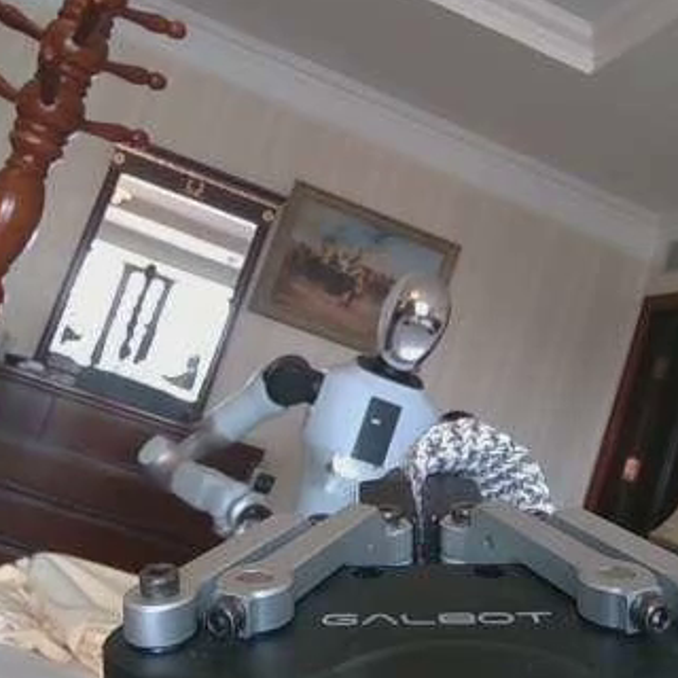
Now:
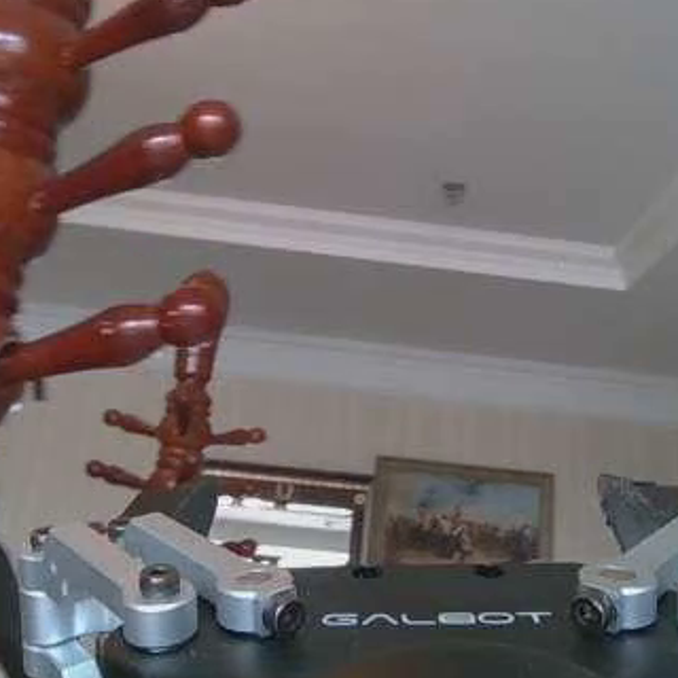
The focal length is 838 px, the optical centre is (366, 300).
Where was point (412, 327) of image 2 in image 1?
[367, 58]
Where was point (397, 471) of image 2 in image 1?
[311, 200]
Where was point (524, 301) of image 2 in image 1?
[487, 59]
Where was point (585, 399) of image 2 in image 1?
[514, 186]
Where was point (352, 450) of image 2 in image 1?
[273, 167]
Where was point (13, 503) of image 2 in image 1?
out of view
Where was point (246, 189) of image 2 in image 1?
out of view
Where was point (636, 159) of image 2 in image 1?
out of view
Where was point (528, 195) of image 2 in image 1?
out of view
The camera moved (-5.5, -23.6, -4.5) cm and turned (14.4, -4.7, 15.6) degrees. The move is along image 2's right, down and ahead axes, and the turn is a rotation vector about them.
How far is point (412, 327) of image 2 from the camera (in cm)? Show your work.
In image 1: (367, 58)
Lens distortion: small
Without the rotation = (367, 58) rotated by (-14.4, 4.7, -15.6) degrees = (399, 272)
Shift in y = 272 - 327 = -55 px
Pixels from centre = 272 - 300 = -28 px
Depth = (focal length * move down - pixels from centre * move ahead) / shift = (838 * (-23.6) - (-28) * (-4.5)) / (-55) = (-19776.8 - 126) / (-55) = -19902.8 / (-55) = 361.9 cm
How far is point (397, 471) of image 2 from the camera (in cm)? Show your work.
In image 1: (311, 200)
Lens distortion: small
Without the rotation = (311, 200) rotated by (-14.4, 4.7, -15.6) degrees = (383, 418)
Shift in y = 418 - 471 = -53 px
Pixels from centre = 418 - 300 = 118 px
Depth = (focal length * move down - pixels from centre * move ahead) / shift = (838 * (-23.6) - 118 * (-4.5)) / (-53) = (-19776.8 - (-531)) / (-53) = -19245.8 / (-53) = 363.1 cm
